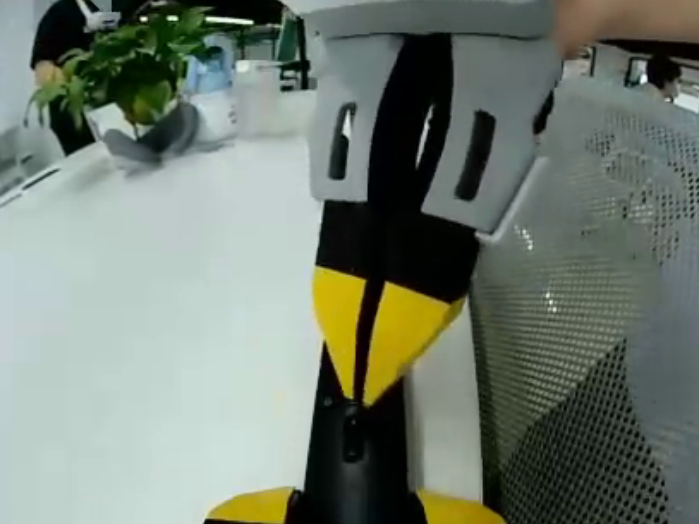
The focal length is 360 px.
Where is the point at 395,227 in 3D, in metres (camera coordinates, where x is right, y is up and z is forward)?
(0.013, 0.010, 0.101)

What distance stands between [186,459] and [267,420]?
0.134 feet

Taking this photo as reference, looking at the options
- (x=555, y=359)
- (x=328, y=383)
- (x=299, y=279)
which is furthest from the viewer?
(x=299, y=279)

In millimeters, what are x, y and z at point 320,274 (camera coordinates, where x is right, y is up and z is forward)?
(-9, -4, 113)

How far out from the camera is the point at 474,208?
0.088 m

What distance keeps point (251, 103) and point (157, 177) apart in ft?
0.658

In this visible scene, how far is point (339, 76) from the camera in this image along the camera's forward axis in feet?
0.350

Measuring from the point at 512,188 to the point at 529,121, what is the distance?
1.9 cm

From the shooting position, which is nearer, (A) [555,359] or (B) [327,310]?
(B) [327,310]

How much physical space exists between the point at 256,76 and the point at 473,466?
23.37 inches

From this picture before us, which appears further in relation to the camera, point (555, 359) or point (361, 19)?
point (555, 359)

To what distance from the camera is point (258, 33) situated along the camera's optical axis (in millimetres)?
5421

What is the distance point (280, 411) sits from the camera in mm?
149

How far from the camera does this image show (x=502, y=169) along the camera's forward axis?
0.085 meters

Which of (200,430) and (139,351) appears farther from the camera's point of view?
(139,351)

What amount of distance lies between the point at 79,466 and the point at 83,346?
90mm

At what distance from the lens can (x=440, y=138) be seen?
0.316ft

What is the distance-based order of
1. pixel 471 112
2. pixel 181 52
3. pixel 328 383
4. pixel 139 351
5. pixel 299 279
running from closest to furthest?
pixel 471 112 < pixel 328 383 < pixel 139 351 < pixel 299 279 < pixel 181 52

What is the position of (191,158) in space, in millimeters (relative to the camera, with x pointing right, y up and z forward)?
(-250, 170, 525)

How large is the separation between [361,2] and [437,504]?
0.140m

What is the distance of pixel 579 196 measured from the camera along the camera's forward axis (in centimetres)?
18.4

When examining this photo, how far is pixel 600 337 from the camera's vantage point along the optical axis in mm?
142

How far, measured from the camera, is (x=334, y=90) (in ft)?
0.356
